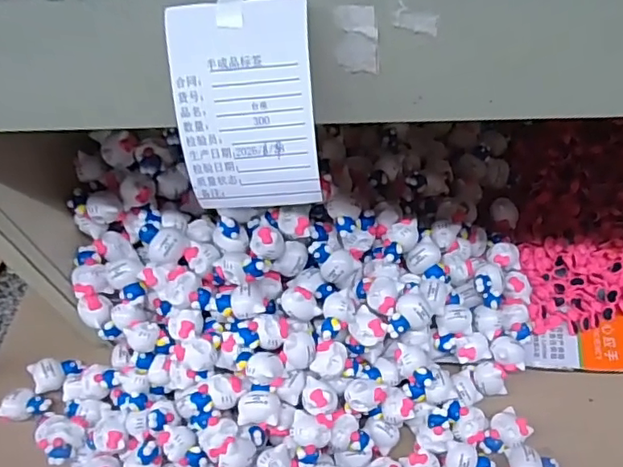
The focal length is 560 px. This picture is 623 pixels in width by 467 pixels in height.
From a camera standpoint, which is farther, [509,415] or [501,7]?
[509,415]

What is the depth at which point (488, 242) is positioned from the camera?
44.5cm

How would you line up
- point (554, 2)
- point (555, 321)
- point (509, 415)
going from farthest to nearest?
point (555, 321) > point (509, 415) > point (554, 2)

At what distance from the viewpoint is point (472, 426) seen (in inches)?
14.10

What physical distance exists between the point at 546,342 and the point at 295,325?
18.6cm

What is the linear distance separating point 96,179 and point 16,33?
0.148 m

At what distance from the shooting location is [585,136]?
49.3cm

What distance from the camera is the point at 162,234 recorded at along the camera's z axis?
39.6 centimetres

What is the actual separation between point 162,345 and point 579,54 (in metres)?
0.309

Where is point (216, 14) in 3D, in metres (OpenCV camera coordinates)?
(-0.032, -0.076, 0.224)

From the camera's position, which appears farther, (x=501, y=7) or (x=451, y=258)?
(x=451, y=258)

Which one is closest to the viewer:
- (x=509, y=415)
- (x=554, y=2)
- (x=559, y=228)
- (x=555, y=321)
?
(x=554, y=2)

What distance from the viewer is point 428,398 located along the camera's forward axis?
363 mm

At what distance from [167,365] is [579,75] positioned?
311 mm

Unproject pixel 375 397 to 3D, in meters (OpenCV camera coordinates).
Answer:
(0.042, 0.108, 0.354)

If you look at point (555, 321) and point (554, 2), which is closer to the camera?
point (554, 2)

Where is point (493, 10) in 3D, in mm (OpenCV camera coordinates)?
(67, -79, 212)

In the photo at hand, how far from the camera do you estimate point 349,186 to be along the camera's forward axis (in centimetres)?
42.3

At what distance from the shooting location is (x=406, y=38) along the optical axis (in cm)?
22.8

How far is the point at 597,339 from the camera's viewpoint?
0.382m

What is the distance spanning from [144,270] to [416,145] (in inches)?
9.22

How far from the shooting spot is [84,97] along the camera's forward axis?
0.333 meters

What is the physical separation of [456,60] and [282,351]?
21.5 cm
